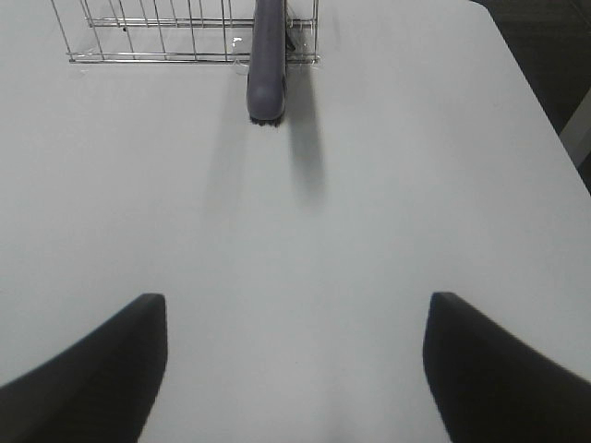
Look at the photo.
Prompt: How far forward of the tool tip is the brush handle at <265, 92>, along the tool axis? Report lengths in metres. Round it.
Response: About 0.29 metres.

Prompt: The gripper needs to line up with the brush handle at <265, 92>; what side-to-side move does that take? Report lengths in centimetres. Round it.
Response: That's 2 centimetres to the left.

